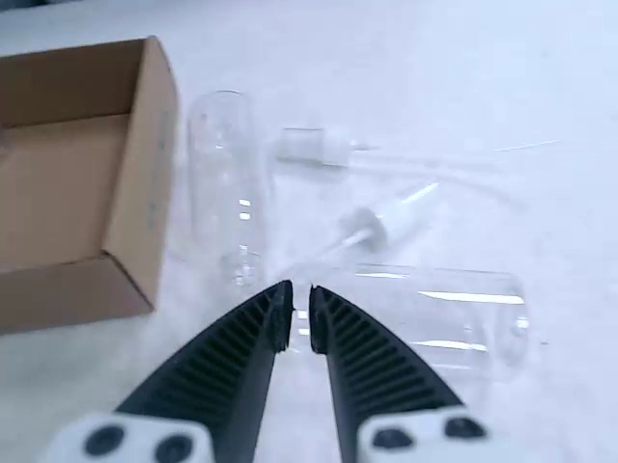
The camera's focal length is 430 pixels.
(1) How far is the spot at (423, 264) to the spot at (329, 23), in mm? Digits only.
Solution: 261
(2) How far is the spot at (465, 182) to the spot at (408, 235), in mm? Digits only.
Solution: 62
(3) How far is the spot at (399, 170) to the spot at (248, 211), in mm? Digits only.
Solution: 101
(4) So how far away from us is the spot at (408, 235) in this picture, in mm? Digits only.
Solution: 247
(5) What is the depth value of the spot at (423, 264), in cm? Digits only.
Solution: 23.7
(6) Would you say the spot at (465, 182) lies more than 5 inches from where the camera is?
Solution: yes
